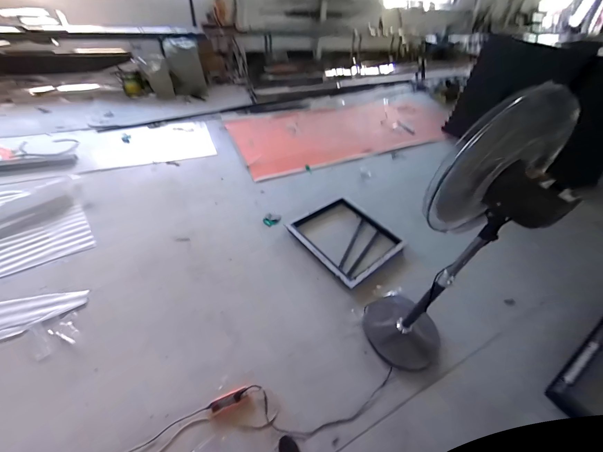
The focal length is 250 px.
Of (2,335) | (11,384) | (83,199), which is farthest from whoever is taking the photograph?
(83,199)

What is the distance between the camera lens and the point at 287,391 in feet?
4.872

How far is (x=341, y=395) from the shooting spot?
58.04 inches

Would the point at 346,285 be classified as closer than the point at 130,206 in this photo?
Yes

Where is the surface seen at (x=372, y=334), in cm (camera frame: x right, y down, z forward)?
(41.4, 63.7, 148.6)

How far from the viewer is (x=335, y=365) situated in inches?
60.75

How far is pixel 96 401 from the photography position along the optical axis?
112.9cm

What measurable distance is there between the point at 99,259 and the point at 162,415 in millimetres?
1179

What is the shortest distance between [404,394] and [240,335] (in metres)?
0.970

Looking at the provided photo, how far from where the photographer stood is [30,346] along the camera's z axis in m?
1.324

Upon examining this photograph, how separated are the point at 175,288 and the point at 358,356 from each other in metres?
1.203

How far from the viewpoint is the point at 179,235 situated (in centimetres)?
198.2

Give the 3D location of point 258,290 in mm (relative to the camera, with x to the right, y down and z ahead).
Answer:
(-283, 422, 1670)

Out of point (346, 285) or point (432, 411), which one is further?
point (346, 285)

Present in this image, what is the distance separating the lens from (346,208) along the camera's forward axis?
2407mm

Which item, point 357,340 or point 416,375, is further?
point 357,340

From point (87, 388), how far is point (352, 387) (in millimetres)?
1333

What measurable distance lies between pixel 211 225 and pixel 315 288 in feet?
3.165

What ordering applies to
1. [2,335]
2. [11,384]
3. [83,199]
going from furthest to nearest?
1. [83,199]
2. [2,335]
3. [11,384]

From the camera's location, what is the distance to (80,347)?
1317 millimetres

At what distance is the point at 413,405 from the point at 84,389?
158.8 cm

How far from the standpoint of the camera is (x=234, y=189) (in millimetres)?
2678

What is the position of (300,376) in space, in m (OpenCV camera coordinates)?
(-0.005, 0.910, 1.530)
